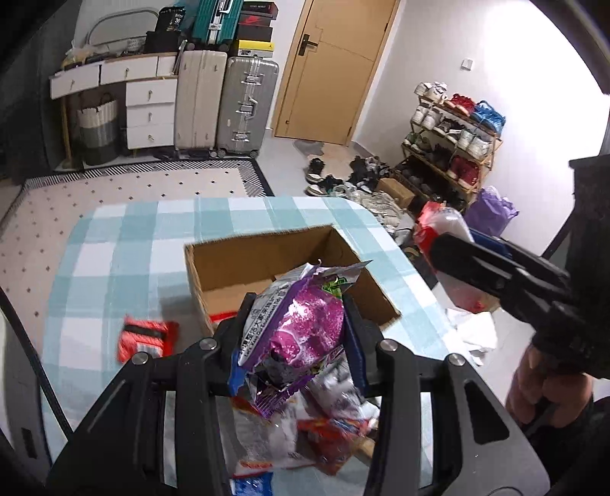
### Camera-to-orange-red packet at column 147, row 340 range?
23.4 cm

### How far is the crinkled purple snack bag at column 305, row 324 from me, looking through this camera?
10.1 cm

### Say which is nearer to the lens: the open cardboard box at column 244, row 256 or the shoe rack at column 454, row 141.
the open cardboard box

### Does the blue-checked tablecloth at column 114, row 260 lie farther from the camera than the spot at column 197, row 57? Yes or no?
no

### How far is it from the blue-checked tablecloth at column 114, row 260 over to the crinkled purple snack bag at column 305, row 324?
40.9 cm

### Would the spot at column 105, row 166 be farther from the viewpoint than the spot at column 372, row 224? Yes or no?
yes

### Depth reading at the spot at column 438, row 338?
38.9 cm

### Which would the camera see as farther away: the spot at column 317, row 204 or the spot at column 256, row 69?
the spot at column 256, row 69

